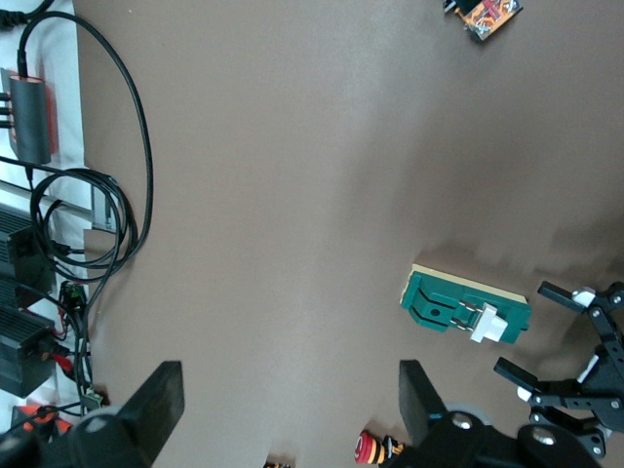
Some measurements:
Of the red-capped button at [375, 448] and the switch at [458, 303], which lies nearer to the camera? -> switch
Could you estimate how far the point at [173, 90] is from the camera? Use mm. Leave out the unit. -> 386
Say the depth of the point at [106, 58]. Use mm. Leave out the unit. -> 388
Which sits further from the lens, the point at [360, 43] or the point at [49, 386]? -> point at [49, 386]
